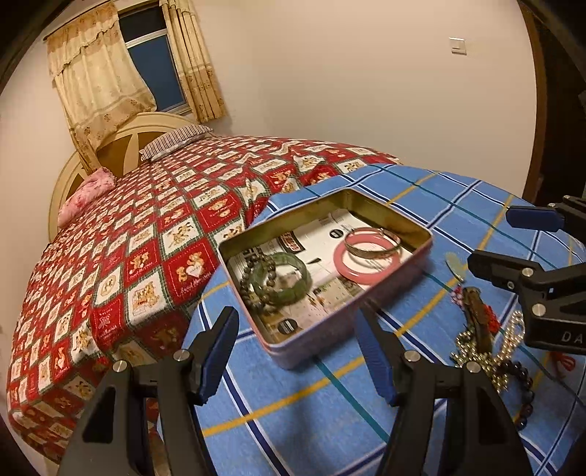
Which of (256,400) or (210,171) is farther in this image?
(210,171)

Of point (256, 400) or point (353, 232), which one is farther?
point (353, 232)

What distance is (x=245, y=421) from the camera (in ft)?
0.461

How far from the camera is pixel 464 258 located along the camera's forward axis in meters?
0.224

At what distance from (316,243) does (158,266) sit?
274 millimetres

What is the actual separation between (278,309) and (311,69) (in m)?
1.850

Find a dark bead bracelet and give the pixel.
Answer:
[256, 282]

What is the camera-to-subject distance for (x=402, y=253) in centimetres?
24.9

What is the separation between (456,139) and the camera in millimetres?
897

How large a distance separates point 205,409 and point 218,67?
2561 millimetres

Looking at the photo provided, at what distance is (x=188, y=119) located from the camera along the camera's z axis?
65.19 inches

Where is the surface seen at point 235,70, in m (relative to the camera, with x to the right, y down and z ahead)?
(-0.621, -1.888, 1.714)

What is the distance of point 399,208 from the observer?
1.035 feet

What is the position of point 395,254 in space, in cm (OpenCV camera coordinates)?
(11.8, 0.2, 24.5)

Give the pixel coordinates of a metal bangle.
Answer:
(374, 244)

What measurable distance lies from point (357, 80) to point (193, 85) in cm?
145.6

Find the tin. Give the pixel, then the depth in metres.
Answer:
(390,283), 0.189 metres

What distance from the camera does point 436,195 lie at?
0.316 metres

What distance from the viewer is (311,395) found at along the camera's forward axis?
15.6 centimetres

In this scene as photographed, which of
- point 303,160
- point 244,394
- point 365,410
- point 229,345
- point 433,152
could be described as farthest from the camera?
point 433,152
